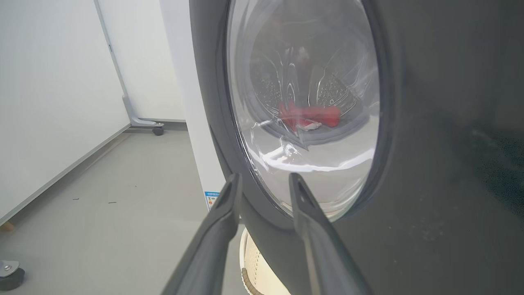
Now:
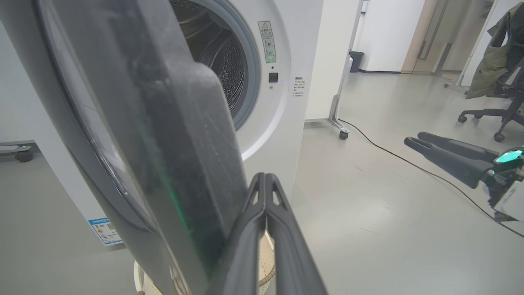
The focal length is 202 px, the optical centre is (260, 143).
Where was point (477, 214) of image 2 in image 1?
out of view
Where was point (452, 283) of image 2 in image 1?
out of view
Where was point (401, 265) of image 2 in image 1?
out of view
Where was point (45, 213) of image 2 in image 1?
[168, 178]
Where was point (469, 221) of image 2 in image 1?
out of view
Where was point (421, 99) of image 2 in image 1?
out of view
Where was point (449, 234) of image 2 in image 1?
out of view
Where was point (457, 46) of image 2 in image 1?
out of view
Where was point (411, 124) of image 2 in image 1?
out of view
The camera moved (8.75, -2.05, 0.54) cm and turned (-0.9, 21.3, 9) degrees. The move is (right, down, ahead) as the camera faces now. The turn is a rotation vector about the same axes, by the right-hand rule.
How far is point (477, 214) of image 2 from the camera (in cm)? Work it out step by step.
Match in image 1: out of view, so can't triangulate
Estimated depth ~ 69.9 cm
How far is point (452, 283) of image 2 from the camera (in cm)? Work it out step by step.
Match in image 1: out of view, so can't triangulate
Estimated depth ~ 49.6 cm
